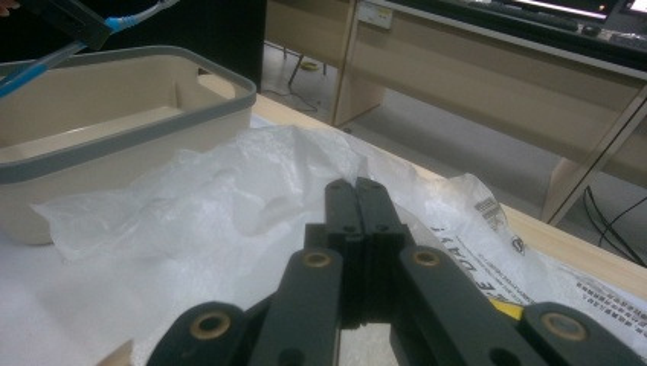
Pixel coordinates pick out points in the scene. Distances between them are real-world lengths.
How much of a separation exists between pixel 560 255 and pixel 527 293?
7.05 inches

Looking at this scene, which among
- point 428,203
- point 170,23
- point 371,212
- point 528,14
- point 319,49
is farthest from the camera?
point 319,49

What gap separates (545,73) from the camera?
1282 millimetres

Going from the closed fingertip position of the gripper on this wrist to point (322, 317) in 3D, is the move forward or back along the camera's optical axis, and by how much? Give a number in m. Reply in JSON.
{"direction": "back", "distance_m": 0.059}

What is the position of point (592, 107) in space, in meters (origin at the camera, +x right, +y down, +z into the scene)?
(1.027, -0.288, 1.253)

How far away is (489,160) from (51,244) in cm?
211.1

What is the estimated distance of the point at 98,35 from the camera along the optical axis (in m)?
0.274

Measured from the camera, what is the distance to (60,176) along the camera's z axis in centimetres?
25.5

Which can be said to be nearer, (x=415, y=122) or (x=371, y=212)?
(x=371, y=212)

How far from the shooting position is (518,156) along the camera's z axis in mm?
2088

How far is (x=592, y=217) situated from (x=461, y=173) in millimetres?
643

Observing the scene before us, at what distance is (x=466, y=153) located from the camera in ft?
6.597

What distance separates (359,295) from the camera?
81 millimetres

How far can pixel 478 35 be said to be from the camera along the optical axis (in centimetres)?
134.1

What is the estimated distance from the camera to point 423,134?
211.4cm

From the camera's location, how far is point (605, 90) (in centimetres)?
120.7

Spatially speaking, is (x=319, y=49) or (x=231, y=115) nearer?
(x=231, y=115)

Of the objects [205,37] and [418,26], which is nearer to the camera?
[205,37]

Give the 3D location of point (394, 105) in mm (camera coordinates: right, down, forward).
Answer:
(516, -557, 2394)

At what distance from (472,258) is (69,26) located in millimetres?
390

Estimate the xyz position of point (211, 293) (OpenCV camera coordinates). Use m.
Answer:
(-0.090, 0.089, 0.267)

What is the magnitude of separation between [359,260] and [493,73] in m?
1.558

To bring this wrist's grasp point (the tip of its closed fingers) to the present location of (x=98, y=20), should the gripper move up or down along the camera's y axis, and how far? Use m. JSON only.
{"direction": "up", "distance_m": 0.140}

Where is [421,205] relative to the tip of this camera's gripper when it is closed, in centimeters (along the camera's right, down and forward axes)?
(9.1, 1.6, 22.1)

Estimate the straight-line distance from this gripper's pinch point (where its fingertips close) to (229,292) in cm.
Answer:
19.6

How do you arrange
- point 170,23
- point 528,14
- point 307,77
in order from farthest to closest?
point 307,77
point 528,14
point 170,23

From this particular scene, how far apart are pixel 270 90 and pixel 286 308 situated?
2.394 m
